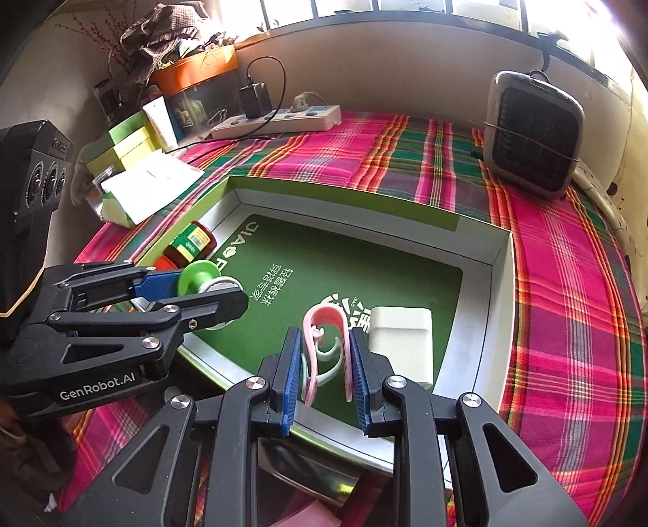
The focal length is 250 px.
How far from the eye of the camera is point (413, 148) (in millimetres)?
280

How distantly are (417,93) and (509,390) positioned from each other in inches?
18.83

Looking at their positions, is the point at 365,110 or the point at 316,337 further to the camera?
the point at 365,110

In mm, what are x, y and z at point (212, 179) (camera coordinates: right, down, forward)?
(-147, -124, 296)

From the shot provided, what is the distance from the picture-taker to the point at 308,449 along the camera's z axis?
0.097 metres

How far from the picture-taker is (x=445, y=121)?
33.9 cm

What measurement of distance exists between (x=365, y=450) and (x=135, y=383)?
0.106 m

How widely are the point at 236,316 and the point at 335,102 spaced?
0.511 meters

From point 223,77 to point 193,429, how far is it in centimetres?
71.2

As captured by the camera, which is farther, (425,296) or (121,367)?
(425,296)

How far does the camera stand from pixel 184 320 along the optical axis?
0.331 feet

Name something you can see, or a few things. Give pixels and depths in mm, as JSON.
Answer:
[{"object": "white charger block", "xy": [400, 338], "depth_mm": 112}, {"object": "pink hook-shaped clip", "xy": [322, 320], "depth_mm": 126}]

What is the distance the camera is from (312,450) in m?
0.097

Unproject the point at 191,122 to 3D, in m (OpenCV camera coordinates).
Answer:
(-0.333, -0.382, 0.487)

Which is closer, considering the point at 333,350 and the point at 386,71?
the point at 333,350

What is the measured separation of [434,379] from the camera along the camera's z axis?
0.115 meters

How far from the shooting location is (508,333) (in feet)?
0.294

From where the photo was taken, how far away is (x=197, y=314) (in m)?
0.108
